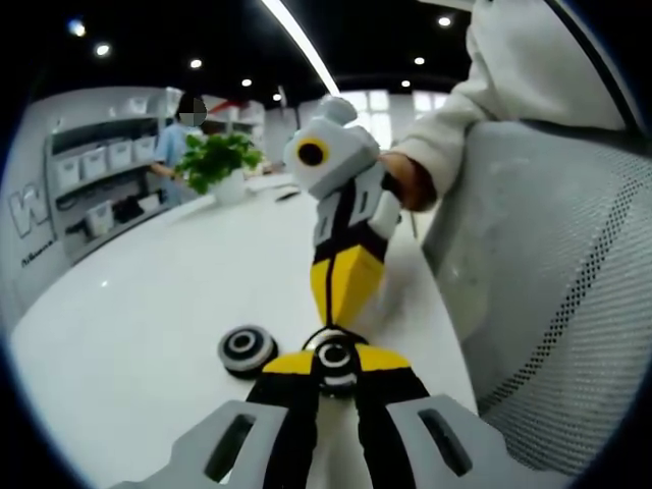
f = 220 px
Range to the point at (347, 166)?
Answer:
Somewhere near 177 mm.
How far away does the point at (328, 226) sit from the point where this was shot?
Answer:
The camera is 180 mm from the point at (328, 226).
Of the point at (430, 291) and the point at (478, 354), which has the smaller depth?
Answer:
Looks like the point at (478, 354).
